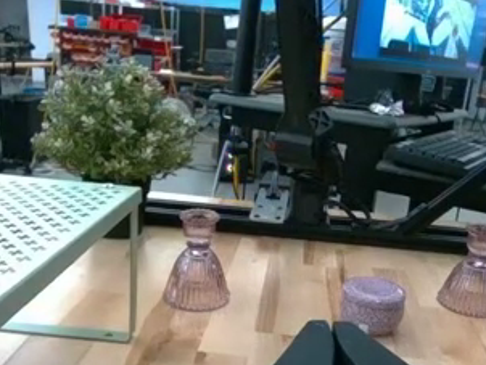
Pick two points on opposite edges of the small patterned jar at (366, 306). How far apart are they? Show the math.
Physical span ~ 5.4 cm
Edges: (341, 306), (403, 306)
Apparent span = 403 - 341 = 62 px
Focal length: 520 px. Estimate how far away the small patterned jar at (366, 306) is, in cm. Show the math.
Depth = focal length * physical span / apparent span = 520 * 5.4 / 62 = 45.3 cm
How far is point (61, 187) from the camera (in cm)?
38.9
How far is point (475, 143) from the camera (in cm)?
106.4
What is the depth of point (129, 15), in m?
3.667
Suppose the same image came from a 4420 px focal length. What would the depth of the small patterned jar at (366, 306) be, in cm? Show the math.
Depth = focal length * physical span / apparent span = 4420 * 5.4 / 62 = 385.0 cm
